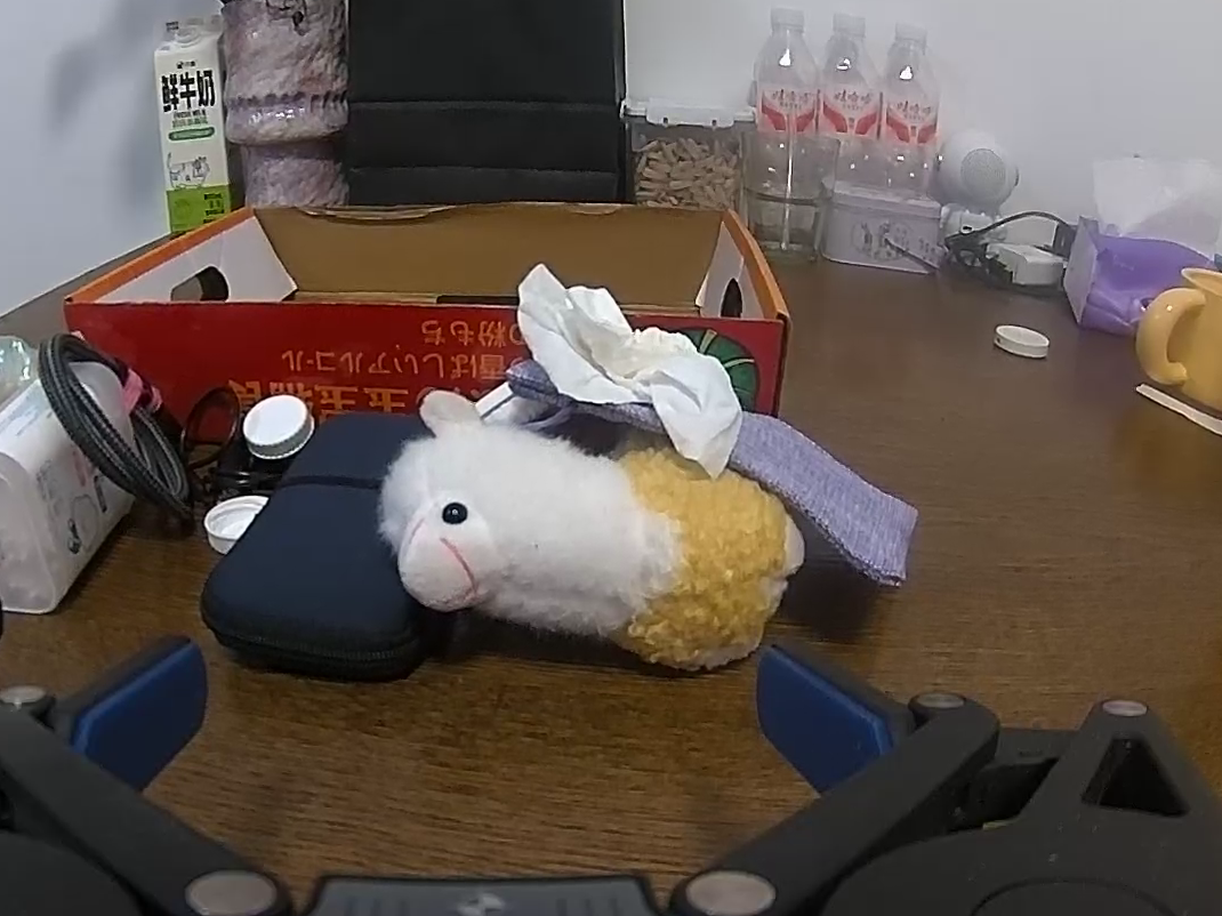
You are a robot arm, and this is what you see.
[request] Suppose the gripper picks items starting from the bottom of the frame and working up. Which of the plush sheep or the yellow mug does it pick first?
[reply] the plush sheep
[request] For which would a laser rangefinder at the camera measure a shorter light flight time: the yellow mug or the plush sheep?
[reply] the plush sheep
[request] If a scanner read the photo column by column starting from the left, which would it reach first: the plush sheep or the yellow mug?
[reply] the plush sheep
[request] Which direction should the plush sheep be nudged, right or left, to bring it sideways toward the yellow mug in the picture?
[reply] right
